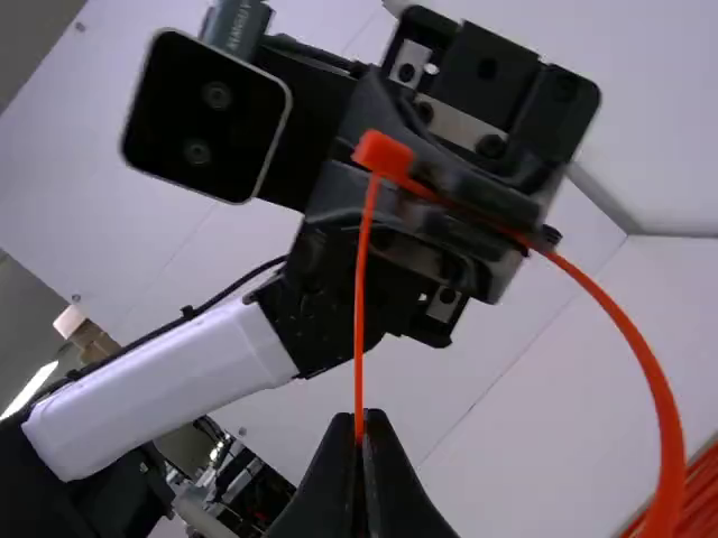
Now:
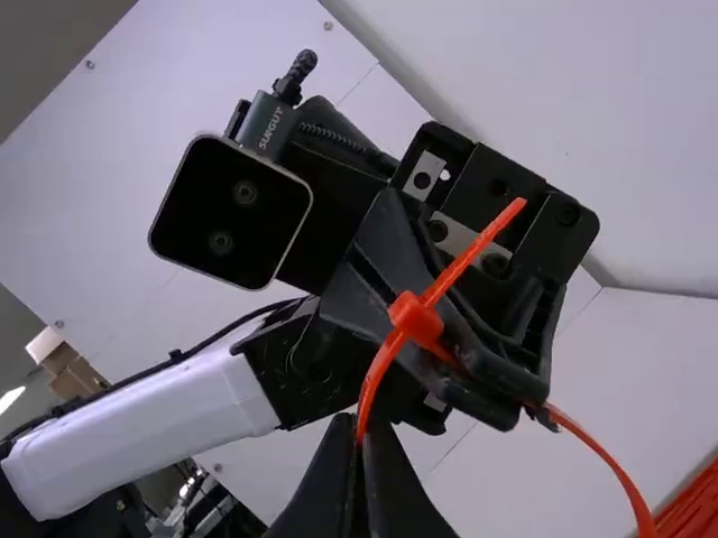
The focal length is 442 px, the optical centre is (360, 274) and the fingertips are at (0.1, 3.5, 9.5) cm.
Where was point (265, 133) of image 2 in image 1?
[232, 32]
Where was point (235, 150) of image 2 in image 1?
[199, 45]
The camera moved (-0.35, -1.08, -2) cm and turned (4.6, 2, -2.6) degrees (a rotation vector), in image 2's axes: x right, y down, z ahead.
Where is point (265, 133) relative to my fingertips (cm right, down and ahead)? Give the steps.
Match in image 1: (232, 32)
Lens distortion: small
Without the rotation = (232, 32) rotated by (-4.6, -2, 2.6) degrees = (231, 68)
Disparity in y = 68 - 133 = -65 px
Pixels from centre = 68 - 274 = -206 px
Depth = (focal length * move down - pixels from centre * move ahead) / disparity = (442 * (-1.08) - (-206) * (-2)) / (-65) = (-477.36 - 412) / (-65) = -889.36 / (-65) = 13.7 cm
Right of the camera = (x - centre x) * depth / focal length = (265 - 360) * 13.7 / 442 = -2.9 cm
Down from the camera = (y - centre y) * depth / focal length = (133 - 274) * 13.7 / 442 = -4.4 cm
Offset = (right, down, depth) - fingertips = (-2.9, -4.4, 13.7) - (0.1, 3.5, 9.5) = (-3.0, -7.9, 4.2) cm
Would the fingertips close on that exact spot? no
